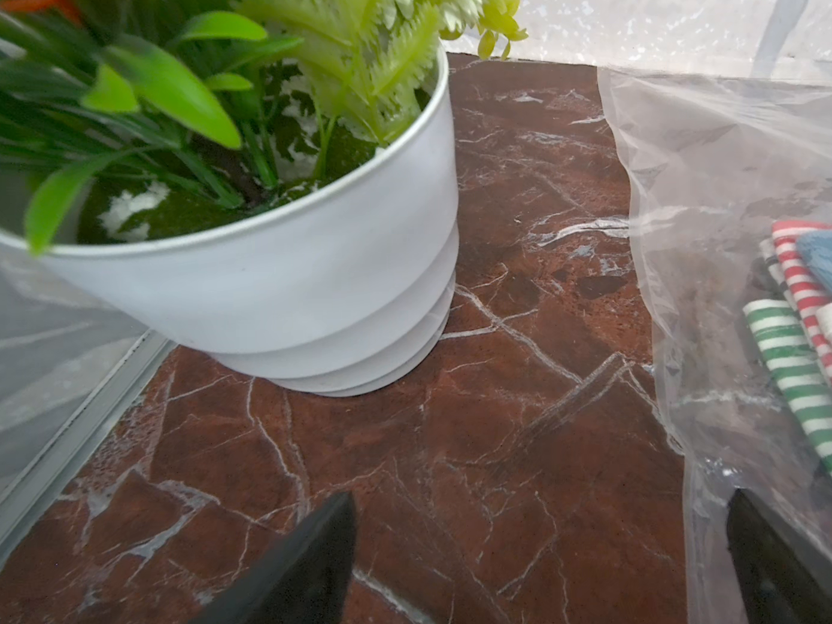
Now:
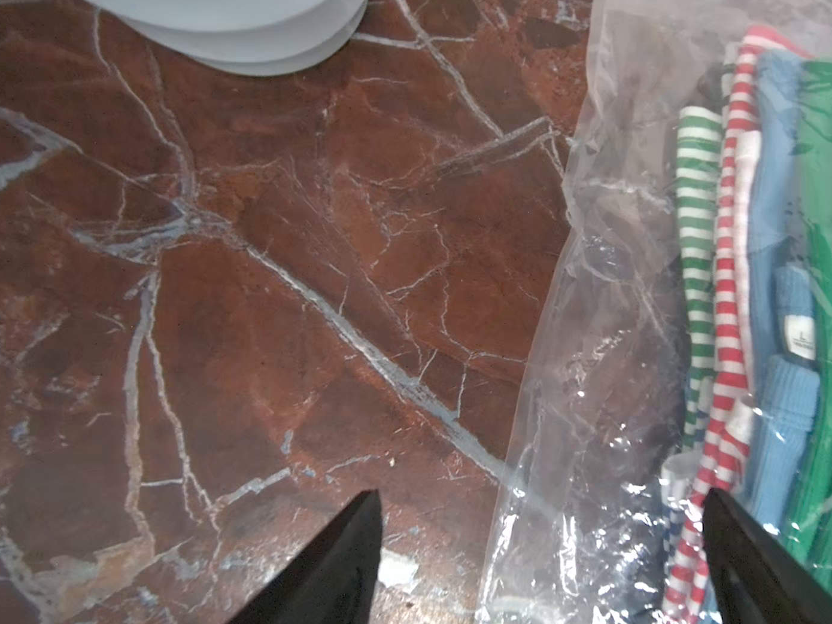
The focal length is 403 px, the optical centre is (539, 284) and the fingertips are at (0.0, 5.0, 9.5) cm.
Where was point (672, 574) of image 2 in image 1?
out of view
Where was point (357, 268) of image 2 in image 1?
[462, 567]
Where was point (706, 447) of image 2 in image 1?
out of view
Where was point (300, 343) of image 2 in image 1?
out of view
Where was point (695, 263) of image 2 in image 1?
out of view
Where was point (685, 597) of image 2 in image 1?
out of view
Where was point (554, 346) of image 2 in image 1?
[715, 623]
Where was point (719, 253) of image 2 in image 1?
out of view
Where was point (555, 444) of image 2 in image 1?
out of view
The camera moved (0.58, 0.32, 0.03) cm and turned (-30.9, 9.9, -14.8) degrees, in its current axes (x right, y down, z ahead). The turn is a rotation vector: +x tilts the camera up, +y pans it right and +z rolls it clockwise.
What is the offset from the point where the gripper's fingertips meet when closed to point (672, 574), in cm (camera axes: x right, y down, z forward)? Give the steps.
In image 1: out of view, so can't triangulate
Estimated depth: about 16.0 cm
Right of the camera: about 5.3 cm
Down from the camera: about 10.8 cm
From the fingertips = (right, down, depth) - fingertips = (5.3, 10.8, 16.0) - (0.0, 5.0, 9.5) = (5.3, 5.8, 6.5) cm
Would closing now pinch that exact spot? no
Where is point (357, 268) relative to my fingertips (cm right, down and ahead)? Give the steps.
In image 1: (462, 567)
Lens distortion: small, but non-square pixels can throw off triangulation
Estimated depth: about 16.6 cm
Right of the camera = (x - centre x) * depth / focal length = (357 - 539) * 16.6 / 403 = -7.5 cm
Down from the camera = (y - centre y) * depth / focal length = (268 - 284) * 16.6 / 403 = -0.7 cm
From the fingertips = (right, down, depth) - fingertips = (-7.5, -0.7, 16.6) - (0.0, 5.0, 9.5) = (-7.5, -5.7, 7.1) cm
Would closing now pinch that exact spot? no
